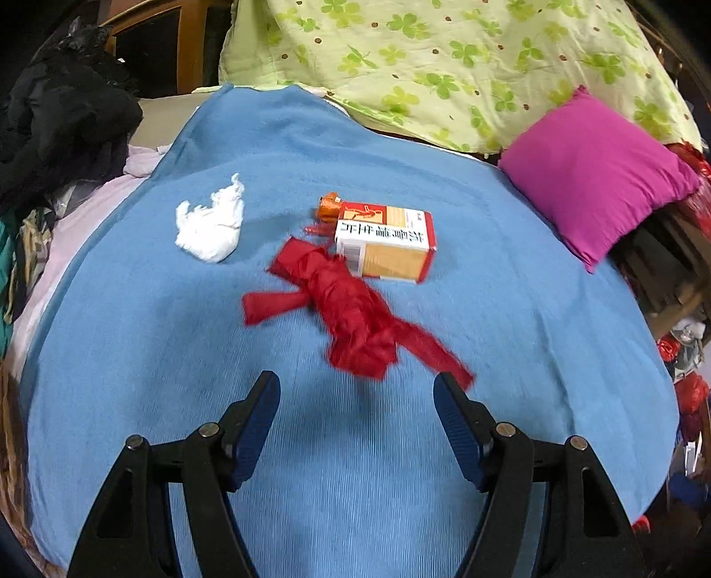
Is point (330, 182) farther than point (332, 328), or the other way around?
point (330, 182)

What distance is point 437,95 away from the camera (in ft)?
1.90

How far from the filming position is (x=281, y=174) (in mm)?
330

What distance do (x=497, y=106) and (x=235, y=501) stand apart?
3.263 feet

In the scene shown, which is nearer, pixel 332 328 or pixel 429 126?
pixel 332 328

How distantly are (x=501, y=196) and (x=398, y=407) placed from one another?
441mm

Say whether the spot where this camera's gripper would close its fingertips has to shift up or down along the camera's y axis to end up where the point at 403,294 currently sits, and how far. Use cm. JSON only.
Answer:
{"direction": "up", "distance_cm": 4.4}

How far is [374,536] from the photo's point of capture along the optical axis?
0.12 m

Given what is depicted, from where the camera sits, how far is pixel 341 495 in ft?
0.44

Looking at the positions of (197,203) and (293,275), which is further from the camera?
(197,203)

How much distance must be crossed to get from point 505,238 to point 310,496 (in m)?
0.36

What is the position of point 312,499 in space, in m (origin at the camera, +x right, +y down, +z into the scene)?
(-0.025, 0.113, 0.129)

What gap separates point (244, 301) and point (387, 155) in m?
0.36

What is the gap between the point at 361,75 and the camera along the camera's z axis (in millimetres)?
518

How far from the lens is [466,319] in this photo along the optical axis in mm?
226

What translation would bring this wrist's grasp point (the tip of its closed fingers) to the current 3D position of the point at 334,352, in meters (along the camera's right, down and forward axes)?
(-0.014, -0.001, 0.058)

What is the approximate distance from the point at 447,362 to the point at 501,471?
0.14 m

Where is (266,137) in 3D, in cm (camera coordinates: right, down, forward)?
(-14.6, -27.8, 37.7)

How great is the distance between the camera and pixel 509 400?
0.18m

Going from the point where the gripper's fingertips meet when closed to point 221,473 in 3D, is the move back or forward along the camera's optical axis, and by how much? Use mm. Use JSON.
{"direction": "back", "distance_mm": 71}

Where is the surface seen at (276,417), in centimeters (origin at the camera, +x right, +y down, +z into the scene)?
(-4.9, 7.0, 15.6)

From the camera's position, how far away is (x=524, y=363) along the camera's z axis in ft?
0.67

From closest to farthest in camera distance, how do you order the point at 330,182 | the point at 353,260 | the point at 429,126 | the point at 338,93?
the point at 353,260
the point at 330,182
the point at 338,93
the point at 429,126

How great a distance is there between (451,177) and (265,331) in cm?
39.5

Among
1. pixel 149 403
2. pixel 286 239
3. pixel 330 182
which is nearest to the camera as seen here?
pixel 149 403

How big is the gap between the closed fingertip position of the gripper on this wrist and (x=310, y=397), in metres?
0.05

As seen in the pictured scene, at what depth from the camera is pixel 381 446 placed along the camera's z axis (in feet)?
0.51
